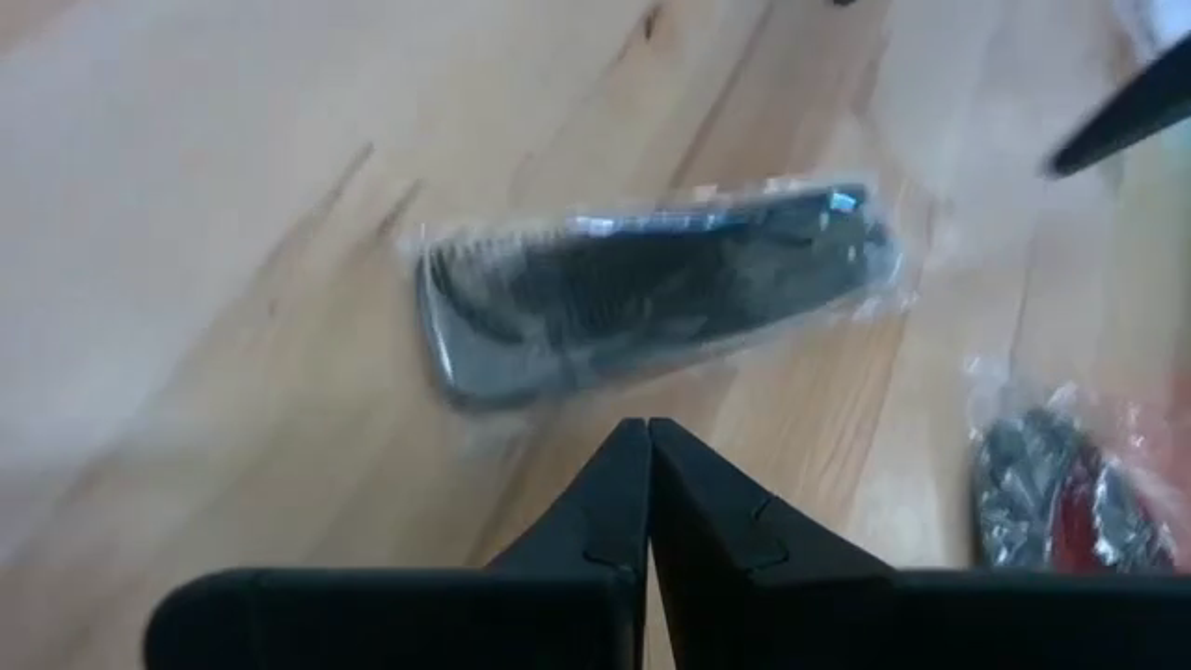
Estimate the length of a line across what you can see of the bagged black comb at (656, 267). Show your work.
Actual size ≈ 3.2 cm
Endpoints: (646, 212), (674, 359)
Size in pixels = √((674 - 646)² + (359 - 212)²) = 150 px
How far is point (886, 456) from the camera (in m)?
0.15
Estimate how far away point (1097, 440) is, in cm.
19.8
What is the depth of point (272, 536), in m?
0.09
